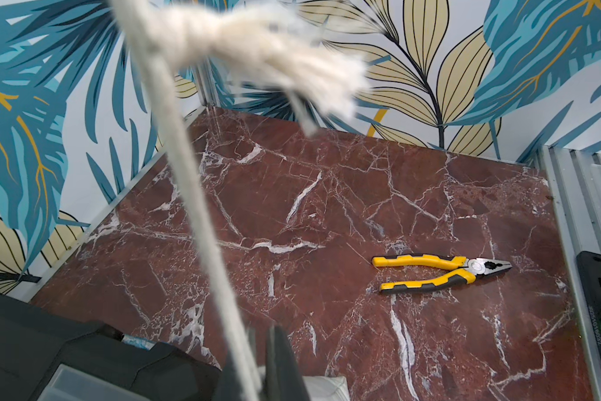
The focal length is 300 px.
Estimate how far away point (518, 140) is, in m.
0.566
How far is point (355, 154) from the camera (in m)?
0.601
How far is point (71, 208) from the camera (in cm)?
54.3
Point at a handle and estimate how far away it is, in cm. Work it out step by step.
Location: (461, 276)
Edges: (380, 292), (473, 274)
Span in pixels = sqrt((473 - 380)^2 + (292 - 274)^2) = 95 px
Actual span: about 12.5 cm
Depth = focal length * actual span / span in pixels = 300 * 12.5 / 95 = 39.5 cm
